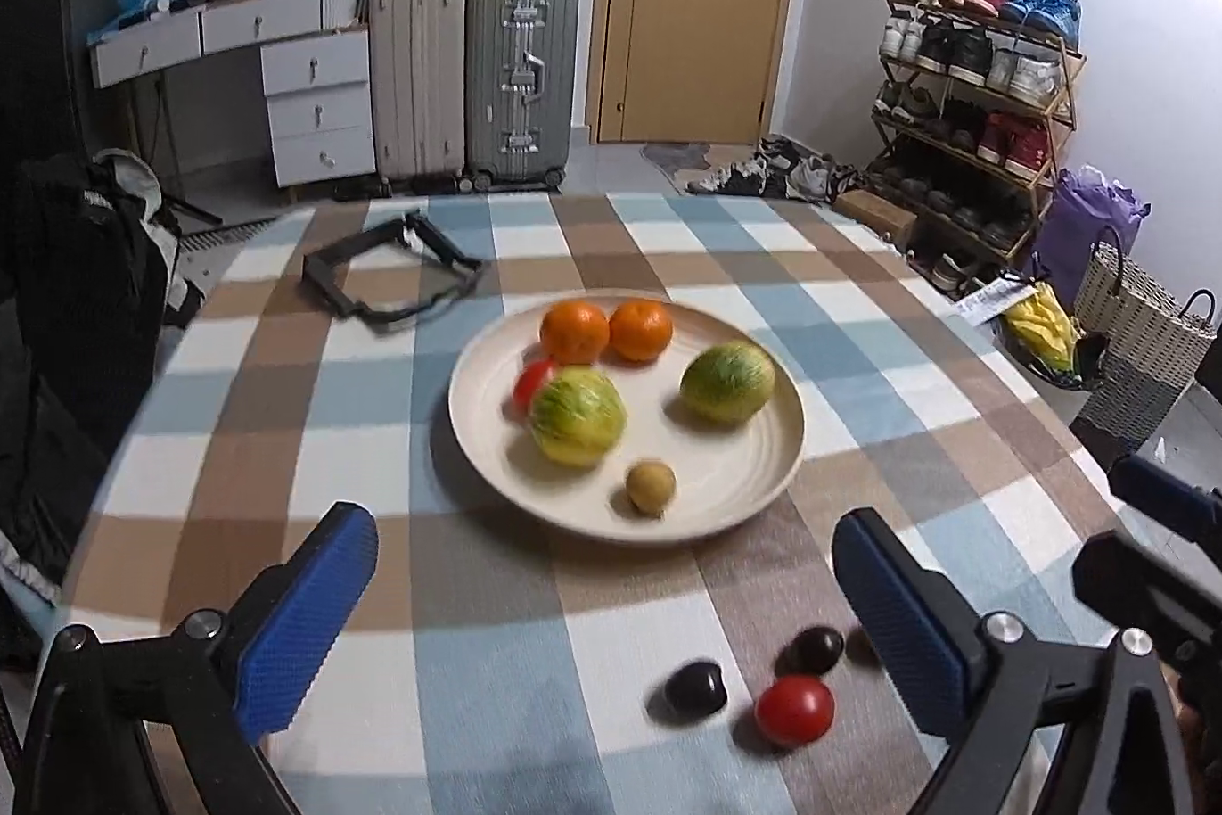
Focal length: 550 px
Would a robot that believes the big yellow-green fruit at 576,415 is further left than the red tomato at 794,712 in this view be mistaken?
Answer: No.
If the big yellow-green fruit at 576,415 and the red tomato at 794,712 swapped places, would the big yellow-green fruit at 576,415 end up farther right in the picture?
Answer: Yes.
